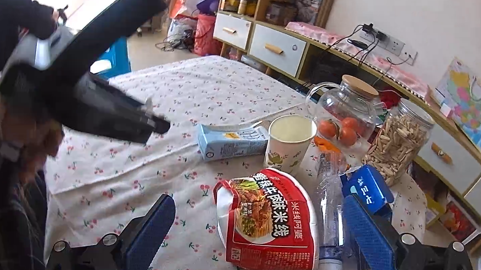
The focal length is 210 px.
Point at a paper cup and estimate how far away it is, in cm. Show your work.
Pixel: (291, 134)
Edge pixels: (268, 137), (308, 148)
Apparent span = √((308 − 268)² + (148 − 137)²) = 41 px
Real span ≈ 5.3 cm
Distance from the camera = focal length × real span ÷ apparent span = 210 × 5.3 ÷ 41 = 27.1 cm
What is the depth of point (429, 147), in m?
0.661
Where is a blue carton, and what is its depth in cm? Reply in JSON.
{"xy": [218, 141], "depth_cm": 27.9}
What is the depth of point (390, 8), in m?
0.783
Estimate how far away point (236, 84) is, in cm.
51.5
